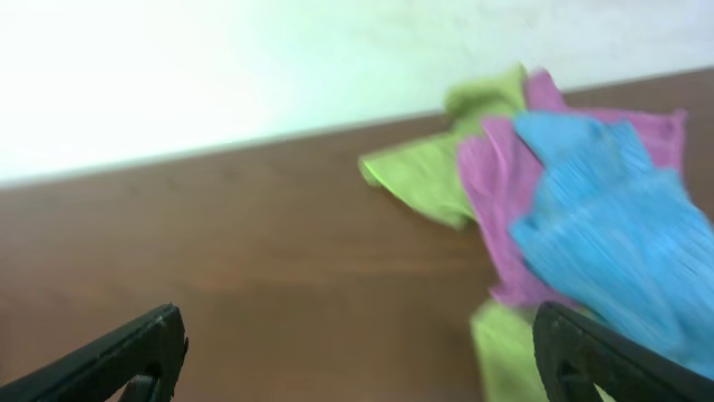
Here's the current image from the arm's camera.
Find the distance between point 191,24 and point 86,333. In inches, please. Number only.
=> 18.2
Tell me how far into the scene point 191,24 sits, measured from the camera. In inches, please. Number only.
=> 22.4
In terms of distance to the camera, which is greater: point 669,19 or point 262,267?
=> point 669,19
